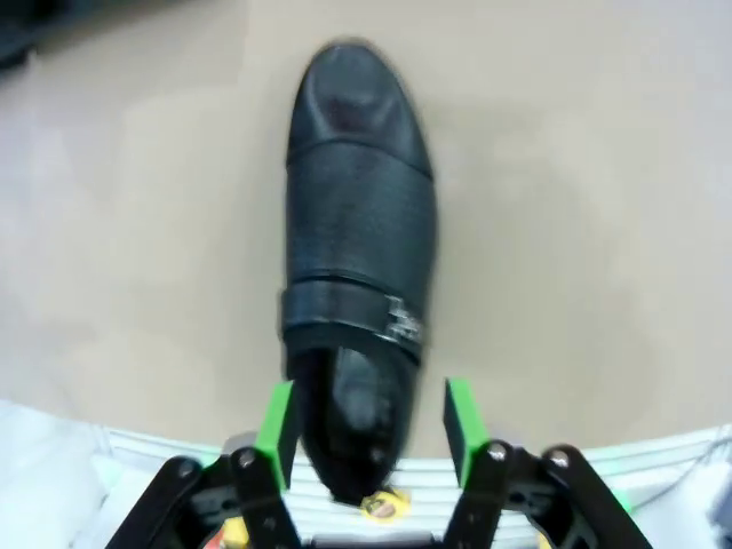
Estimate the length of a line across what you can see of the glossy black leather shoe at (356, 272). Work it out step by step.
Real span ≈ 8.2 cm
Edges: (287, 270), (430, 276)
Apparent span = √((430 - 287)² + (276 - 270)²) = 143 px
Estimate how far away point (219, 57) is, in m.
0.248
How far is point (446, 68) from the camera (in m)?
0.234
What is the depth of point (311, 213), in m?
0.219
